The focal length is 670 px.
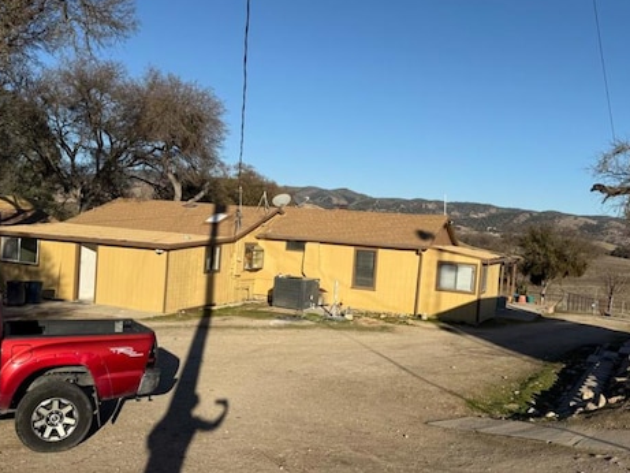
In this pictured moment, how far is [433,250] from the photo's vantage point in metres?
24.5

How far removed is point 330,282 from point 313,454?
17976 millimetres

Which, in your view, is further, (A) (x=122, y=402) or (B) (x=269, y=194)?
(B) (x=269, y=194)

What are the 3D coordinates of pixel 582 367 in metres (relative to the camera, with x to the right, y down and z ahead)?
(6.67, 3.25, 16.41)

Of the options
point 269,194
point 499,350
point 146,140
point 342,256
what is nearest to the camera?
point 499,350

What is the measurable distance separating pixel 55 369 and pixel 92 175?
37642 millimetres

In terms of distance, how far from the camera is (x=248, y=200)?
5976 cm

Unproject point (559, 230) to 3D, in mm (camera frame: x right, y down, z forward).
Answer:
(18877, -469, 51201)

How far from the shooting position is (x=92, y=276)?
23.1 meters

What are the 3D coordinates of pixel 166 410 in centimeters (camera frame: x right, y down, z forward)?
(-210, 245, 939)

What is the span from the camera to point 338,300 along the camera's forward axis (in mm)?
25147

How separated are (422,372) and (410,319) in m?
10.3

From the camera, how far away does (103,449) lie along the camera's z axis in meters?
7.47

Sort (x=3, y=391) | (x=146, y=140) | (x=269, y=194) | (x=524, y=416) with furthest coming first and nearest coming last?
(x=269, y=194)
(x=146, y=140)
(x=524, y=416)
(x=3, y=391)

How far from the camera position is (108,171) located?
1670 inches

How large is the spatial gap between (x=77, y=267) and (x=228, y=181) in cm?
3445

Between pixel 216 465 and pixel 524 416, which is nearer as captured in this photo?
pixel 216 465

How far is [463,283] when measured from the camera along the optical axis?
79.3ft

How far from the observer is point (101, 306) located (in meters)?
21.3

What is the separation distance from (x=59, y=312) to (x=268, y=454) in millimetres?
13883

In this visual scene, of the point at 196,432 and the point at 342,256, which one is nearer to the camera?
the point at 196,432

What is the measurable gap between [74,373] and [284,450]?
2.55m

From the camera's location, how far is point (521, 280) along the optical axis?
48.4 metres
